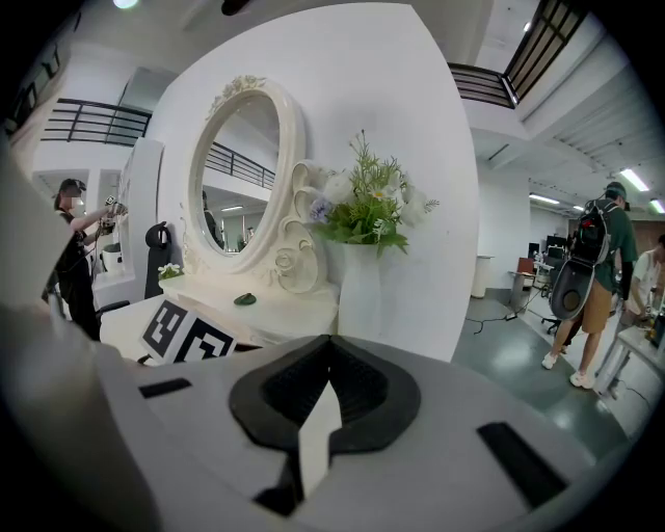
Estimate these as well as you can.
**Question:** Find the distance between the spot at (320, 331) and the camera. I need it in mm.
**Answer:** 271 mm or so.

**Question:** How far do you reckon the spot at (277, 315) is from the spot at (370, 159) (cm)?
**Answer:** They're about 32.5 cm apart.

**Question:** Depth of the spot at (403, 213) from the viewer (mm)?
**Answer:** I'd estimate 200 mm.

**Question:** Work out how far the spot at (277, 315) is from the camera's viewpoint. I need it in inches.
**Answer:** The camera is 12.2 in from the spot at (277, 315).

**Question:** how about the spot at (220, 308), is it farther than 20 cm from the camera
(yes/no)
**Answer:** Yes.

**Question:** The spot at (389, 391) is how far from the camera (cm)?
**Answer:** It's roughly 4.9 cm from the lens.

